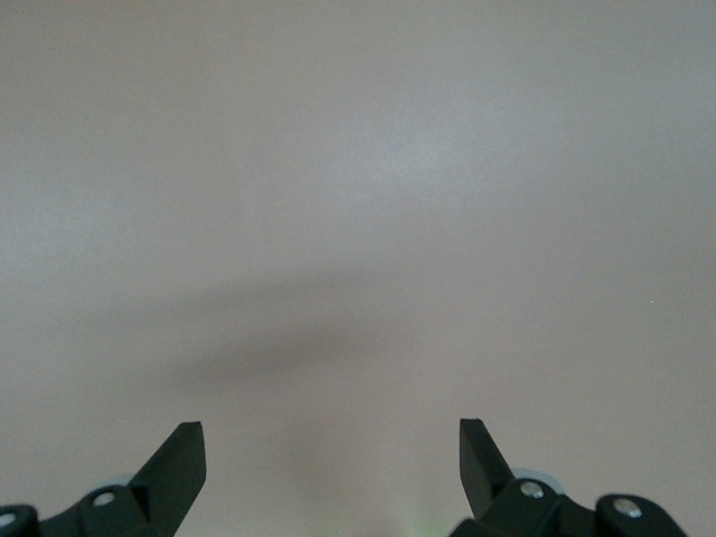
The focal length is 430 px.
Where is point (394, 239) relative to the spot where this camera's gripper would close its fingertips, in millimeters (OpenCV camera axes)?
(59, -104, 463)

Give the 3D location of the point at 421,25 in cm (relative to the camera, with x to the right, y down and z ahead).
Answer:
(8.3, -33.5, 58.7)

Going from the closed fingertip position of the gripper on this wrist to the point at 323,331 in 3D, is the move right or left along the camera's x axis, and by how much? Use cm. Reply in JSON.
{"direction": "left", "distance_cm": 4.4}

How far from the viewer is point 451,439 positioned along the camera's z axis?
26.34 inches

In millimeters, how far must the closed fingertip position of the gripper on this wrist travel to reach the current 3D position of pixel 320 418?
530

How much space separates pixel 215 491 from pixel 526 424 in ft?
1.637

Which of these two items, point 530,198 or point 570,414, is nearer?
point 530,198

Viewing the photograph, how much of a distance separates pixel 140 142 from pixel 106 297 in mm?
232

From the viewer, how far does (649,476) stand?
0.678m

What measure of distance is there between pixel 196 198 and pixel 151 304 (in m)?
0.172

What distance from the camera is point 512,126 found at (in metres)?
0.605

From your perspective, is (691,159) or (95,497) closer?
(95,497)

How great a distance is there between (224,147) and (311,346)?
0.314 meters

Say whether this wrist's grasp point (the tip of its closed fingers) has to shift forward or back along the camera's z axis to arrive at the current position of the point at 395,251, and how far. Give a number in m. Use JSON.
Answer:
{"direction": "forward", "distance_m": 0.465}

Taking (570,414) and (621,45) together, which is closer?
(621,45)

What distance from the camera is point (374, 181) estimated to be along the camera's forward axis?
0.616 m

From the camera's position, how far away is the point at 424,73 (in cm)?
59.6

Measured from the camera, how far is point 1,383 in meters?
0.654

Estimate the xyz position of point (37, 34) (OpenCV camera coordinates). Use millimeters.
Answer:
(-442, -324, 589)

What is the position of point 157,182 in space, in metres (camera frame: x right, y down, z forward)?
(-0.291, -0.125, 0.616)

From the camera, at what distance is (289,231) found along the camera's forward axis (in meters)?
0.625

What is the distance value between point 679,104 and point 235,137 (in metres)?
0.624

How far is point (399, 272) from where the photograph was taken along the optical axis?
633mm

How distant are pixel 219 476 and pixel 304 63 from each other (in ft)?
2.073

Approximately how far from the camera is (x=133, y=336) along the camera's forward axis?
25.41 inches
